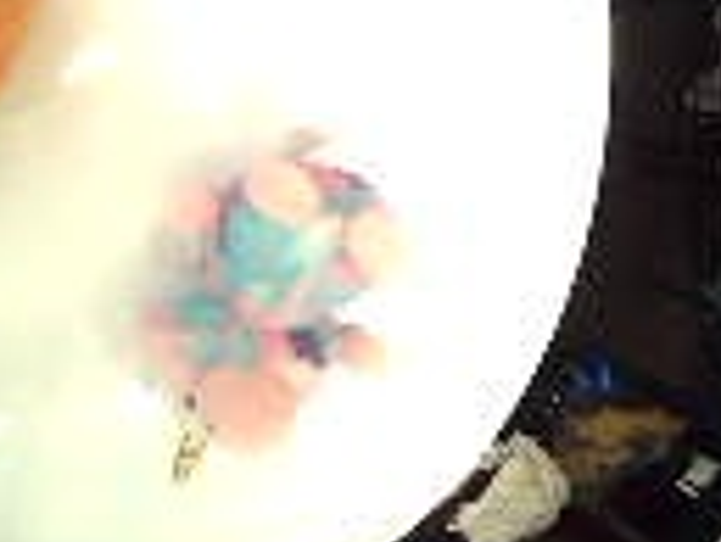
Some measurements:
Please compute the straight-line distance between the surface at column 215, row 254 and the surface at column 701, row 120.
196.5 cm.
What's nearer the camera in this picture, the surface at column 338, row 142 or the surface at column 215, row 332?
The surface at column 215, row 332.
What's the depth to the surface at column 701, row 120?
134.5 cm.
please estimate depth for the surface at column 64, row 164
18.4 cm.
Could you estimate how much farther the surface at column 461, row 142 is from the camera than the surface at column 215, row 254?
5.6 cm.
